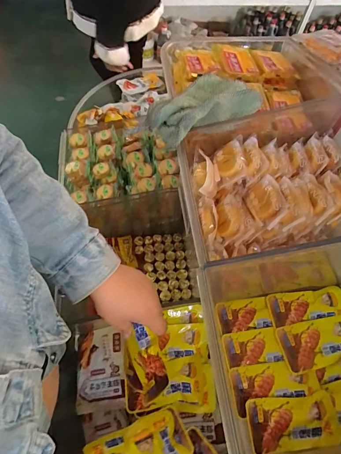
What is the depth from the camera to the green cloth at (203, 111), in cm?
54.2
